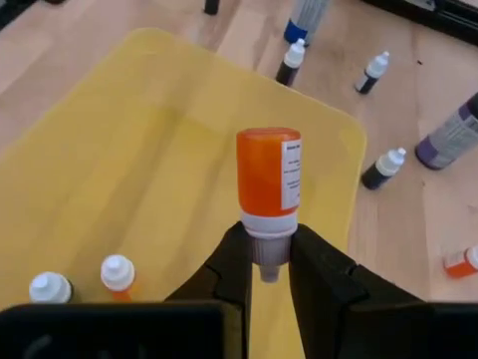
The white cap seen at x=118, y=267 would linger in the frame longest under a pan in which direction, left or right?
1: left
2: right
1
If the camera were centred on the white cap seen at x=118, y=267 and should pan to centre the small orange bottle seen at x=268, y=146, which pan direction would be an error, left or right?
1: right
2: left
2
Suppose one were moved onto the camera's line of sight to the other, both keeping their distances. Which of the white cap seen at x=118, y=267 or the small orange bottle seen at x=268, y=146 would be blocked?
1: the small orange bottle
2: the white cap
2
